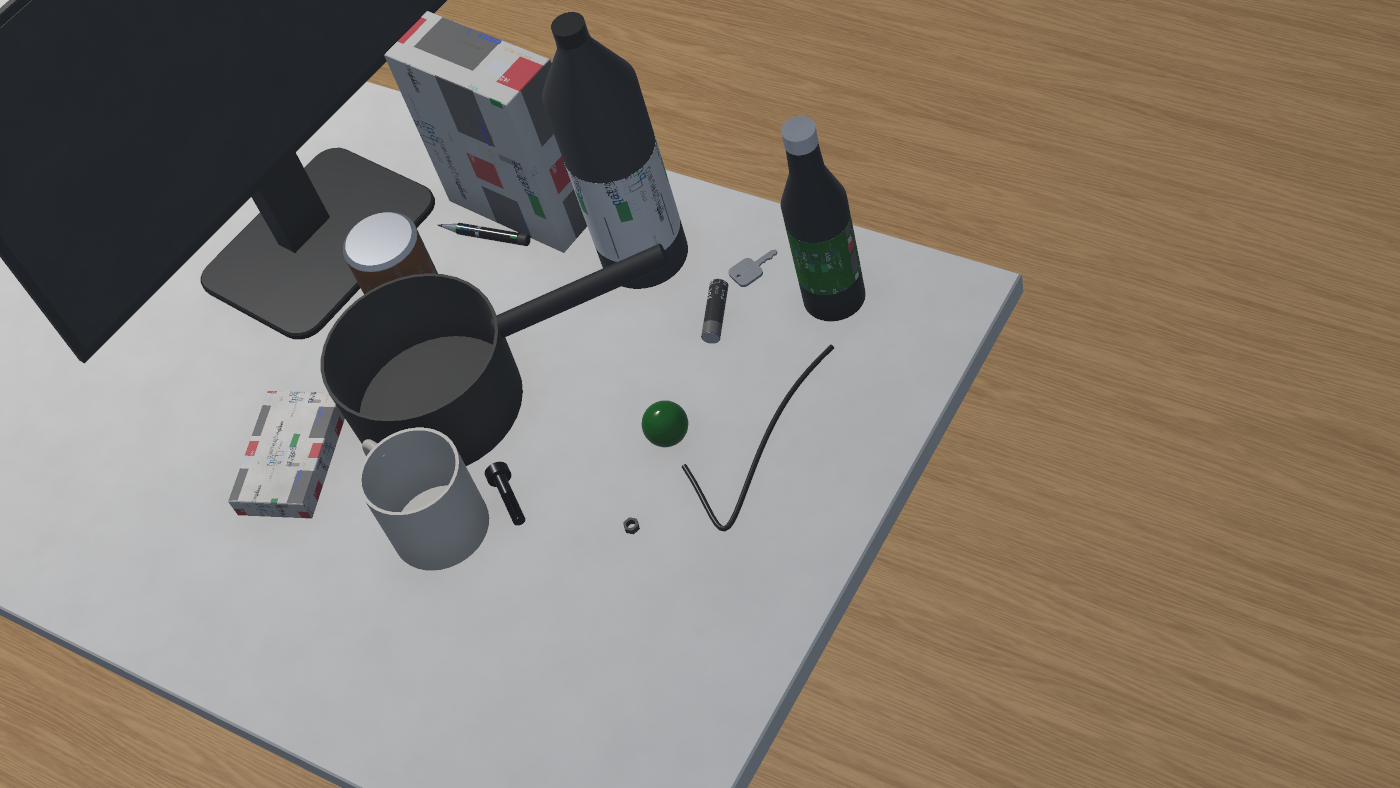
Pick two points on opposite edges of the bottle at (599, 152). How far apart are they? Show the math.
True size ~ 8.6 cm
Edges: (565, 164), (654, 134)
Size in pixels = sqrt((654 - 565)**2 + (164 - 134)**2) = 94 px
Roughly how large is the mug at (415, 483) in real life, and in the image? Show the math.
True size ~ 12.9 cm
Edges: (390, 436), (457, 563)
Size in pixels = sqrt((457 - 390)**2 + (563 - 436)**2) = 144 px
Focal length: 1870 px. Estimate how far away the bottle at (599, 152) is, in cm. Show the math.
Depth = focal length * true size / size in pixels = 1870 * 8.6 / 94 = 171.1 cm
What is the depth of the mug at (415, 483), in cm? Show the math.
Depth = focal length * true size / size in pixels = 1870 * 12.9 / 144 = 167.5 cm
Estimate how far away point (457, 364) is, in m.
1.813
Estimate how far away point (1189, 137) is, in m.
2.634
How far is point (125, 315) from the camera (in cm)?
176.7
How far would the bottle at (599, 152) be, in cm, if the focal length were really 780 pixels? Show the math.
Depth = focal length * true size / size in pixels = 780 * 8.6 / 94 = 71.4 cm
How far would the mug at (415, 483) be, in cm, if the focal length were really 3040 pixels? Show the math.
Depth = focal length * true size / size in pixels = 3040 * 12.9 / 144 = 272.3 cm
